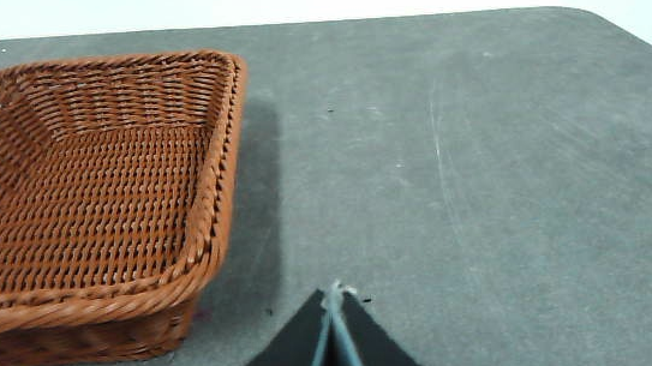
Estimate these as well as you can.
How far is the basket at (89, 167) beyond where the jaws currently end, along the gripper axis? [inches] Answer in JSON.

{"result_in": 10.4}

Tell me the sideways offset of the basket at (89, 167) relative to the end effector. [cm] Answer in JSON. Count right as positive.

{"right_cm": -18.0}

